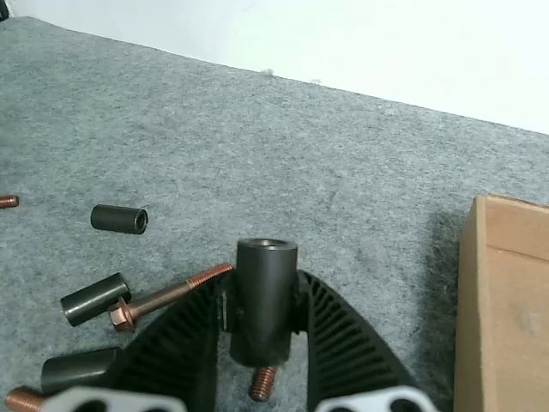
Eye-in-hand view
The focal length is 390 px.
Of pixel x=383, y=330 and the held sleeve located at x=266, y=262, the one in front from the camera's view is the held sleeve located at x=266, y=262.
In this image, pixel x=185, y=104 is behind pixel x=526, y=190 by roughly 8.8 cm.
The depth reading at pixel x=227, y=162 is 33.1 cm.
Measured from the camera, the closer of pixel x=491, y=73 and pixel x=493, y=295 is pixel x=493, y=295.
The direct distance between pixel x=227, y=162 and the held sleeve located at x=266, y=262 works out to 22.3 cm.
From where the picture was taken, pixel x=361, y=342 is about 9.3 cm away.
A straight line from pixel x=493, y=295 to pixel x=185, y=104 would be 32.5 cm long.
